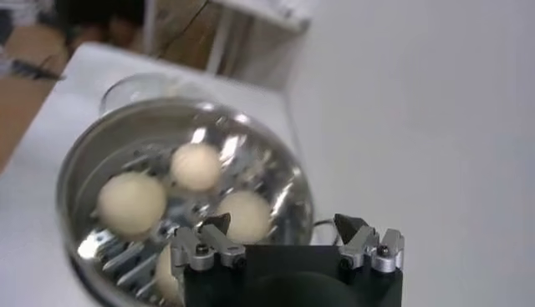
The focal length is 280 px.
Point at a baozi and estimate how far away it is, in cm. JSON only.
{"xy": [132, 203], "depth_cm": 31.8}
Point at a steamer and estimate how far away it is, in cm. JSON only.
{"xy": [80, 172], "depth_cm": 32.1}
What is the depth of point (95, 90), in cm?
66.0
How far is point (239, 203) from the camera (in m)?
0.38
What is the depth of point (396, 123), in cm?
48.4
